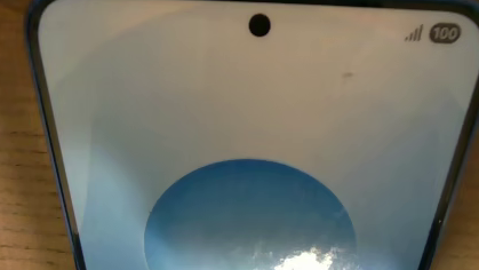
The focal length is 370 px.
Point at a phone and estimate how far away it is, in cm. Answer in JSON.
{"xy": [260, 150], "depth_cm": 6.6}
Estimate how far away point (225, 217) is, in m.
0.072
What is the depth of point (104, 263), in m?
0.077
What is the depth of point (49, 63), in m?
0.060
